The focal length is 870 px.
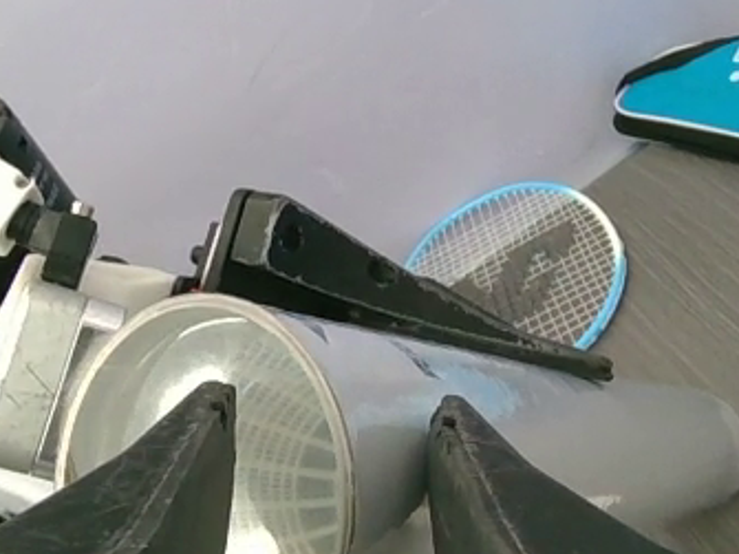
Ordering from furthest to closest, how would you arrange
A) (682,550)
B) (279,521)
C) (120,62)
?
(120,62) → (682,550) → (279,521)

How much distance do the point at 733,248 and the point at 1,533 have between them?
568 millimetres

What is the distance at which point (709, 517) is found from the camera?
0.453 metres

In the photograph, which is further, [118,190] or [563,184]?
[563,184]

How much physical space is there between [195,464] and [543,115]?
696 mm

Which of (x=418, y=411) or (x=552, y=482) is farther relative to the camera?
(x=418, y=411)

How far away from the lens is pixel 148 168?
694 mm

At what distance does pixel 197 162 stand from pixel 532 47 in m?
0.293

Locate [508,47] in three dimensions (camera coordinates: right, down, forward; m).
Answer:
(0.114, -0.189, 0.722)

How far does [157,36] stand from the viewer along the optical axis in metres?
0.647

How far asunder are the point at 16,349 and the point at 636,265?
0.509 meters

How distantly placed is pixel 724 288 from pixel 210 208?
40.2 centimetres

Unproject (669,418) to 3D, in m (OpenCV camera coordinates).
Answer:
(0.115, 0.054, 0.332)

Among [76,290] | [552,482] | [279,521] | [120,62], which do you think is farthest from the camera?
[120,62]

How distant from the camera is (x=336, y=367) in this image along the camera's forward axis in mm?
138

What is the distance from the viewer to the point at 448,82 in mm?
724

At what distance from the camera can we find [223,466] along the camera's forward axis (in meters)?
0.124

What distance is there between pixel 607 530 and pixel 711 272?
52.8cm

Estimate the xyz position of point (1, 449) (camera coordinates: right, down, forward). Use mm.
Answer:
(-78, 37, 180)

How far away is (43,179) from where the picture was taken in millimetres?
264

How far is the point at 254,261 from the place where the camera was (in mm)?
230

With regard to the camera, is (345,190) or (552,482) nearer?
(552,482)

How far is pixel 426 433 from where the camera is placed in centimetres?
15.0
